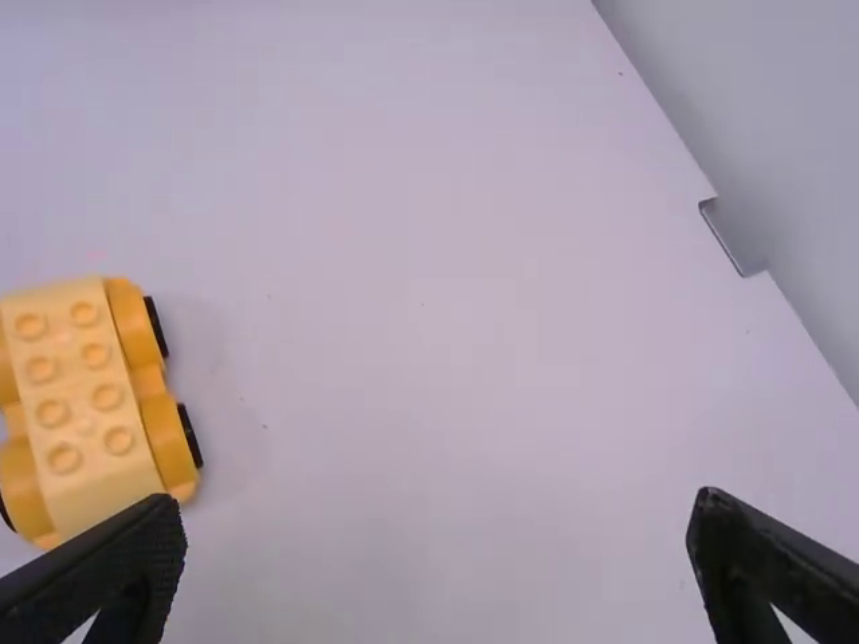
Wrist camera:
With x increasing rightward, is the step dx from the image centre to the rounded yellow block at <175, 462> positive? no
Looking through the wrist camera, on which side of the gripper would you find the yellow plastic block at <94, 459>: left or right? left
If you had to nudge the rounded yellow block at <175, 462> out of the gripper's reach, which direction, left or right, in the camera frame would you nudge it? left
